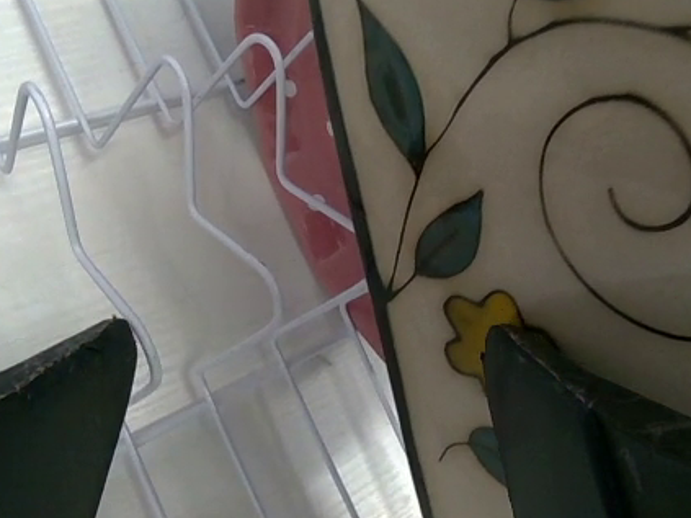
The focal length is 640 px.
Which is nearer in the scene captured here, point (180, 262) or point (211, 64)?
point (180, 262)

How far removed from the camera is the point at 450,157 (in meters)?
0.134

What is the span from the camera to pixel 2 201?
0.214 metres

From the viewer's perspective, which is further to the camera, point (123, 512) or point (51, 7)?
point (51, 7)

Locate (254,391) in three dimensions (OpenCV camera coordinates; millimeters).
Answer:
(-34, 50, 239)

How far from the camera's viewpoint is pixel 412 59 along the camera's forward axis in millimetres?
132

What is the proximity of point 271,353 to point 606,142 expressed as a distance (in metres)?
0.165

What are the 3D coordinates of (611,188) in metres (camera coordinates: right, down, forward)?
(0.045, -0.012, 0.109)

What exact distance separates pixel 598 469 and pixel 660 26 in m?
0.065

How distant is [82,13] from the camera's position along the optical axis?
0.785ft

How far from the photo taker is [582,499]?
0.301 ft

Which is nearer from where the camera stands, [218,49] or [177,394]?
[177,394]

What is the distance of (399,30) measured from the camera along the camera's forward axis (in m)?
0.132

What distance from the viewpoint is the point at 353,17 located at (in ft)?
0.458

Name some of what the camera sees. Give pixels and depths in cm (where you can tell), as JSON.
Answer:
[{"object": "rack wires", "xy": [66, 131]}, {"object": "round pink plate", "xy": [268, 0], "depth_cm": 21.2}]

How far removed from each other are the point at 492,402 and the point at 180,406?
0.124 m

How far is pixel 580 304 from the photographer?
0.396 ft

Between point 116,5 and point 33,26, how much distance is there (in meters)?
0.032
